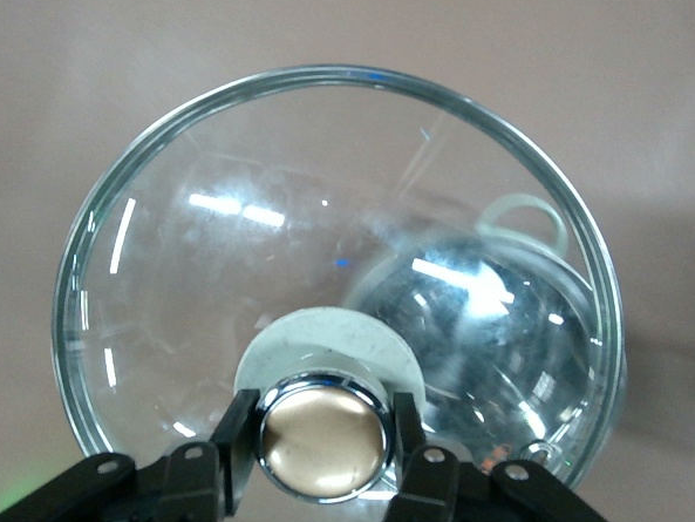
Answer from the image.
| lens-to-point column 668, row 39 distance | 44.8 centimetres |
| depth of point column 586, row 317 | 19.8 centimetres |
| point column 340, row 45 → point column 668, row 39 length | 33.1 centimetres |
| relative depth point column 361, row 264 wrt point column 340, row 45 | -25.6 centimetres |
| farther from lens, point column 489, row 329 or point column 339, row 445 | point column 489, row 329 |
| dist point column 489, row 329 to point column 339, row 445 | 10.0 centimetres |
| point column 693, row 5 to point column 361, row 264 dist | 47.8 centimetres |
